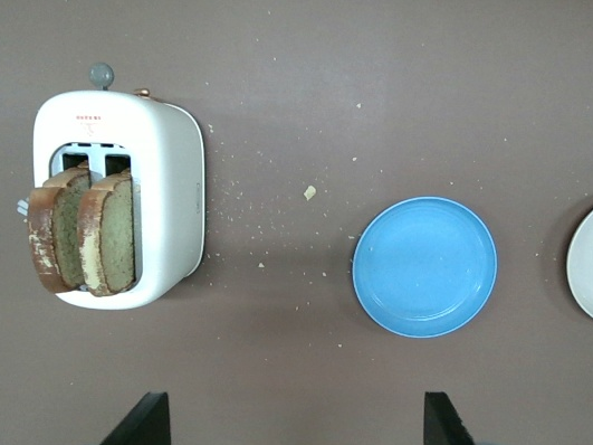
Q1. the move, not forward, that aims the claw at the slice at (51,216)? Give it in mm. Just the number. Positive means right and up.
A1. [-223, +62]

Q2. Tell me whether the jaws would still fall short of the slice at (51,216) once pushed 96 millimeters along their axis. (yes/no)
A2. Yes.

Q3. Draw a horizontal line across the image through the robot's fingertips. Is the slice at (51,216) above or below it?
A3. Above.

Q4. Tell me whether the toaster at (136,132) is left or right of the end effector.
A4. left

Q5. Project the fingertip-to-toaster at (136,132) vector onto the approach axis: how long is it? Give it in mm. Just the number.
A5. 268

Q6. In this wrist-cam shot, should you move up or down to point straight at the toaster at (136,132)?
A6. up

